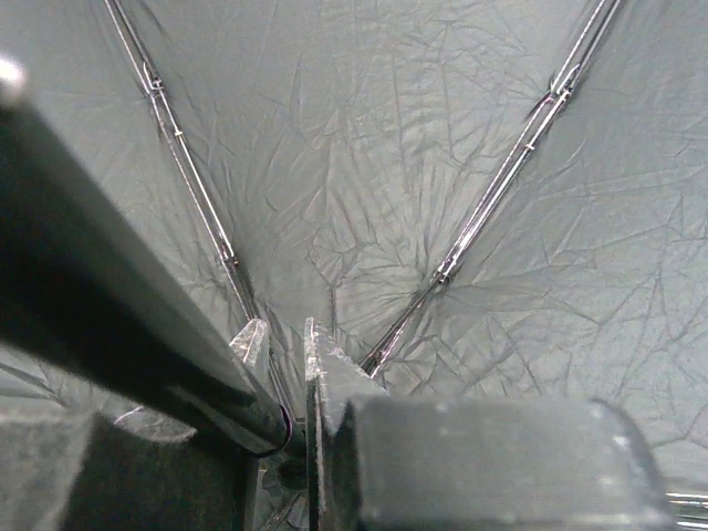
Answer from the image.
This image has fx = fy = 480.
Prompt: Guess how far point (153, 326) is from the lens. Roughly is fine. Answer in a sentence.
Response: Looking through the camera, point (153, 326) is about 2 inches away.

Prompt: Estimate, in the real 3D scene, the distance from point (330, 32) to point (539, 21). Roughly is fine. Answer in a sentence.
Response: The estimated distance from point (539, 21) to point (330, 32) is 5 inches.

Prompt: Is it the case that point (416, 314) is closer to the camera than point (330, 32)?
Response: yes

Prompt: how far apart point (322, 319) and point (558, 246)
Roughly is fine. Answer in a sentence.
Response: Between point (322, 319) and point (558, 246), the distance is 5 inches.

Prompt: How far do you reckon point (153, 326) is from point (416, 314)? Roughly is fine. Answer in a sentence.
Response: The estimated distance from point (416, 314) to point (153, 326) is 9 inches.

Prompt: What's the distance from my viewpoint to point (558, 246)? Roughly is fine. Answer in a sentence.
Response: The depth of point (558, 246) is 11 inches.

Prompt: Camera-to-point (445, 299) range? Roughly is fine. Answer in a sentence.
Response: The distance between the lens and point (445, 299) is 11 inches.

